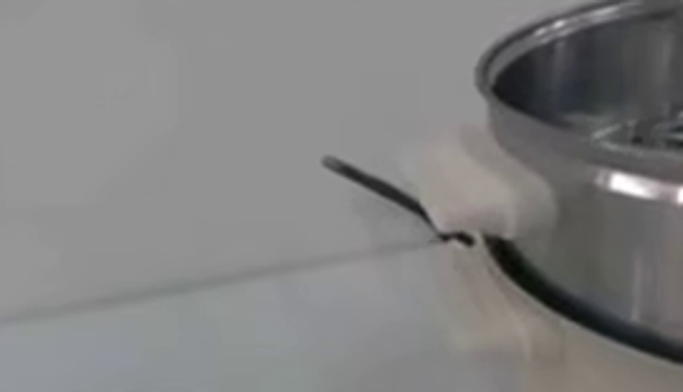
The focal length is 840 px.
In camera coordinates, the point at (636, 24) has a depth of 45cm.
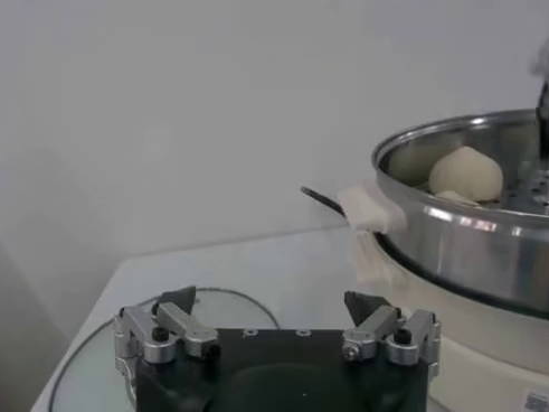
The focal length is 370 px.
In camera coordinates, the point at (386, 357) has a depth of 15cm.
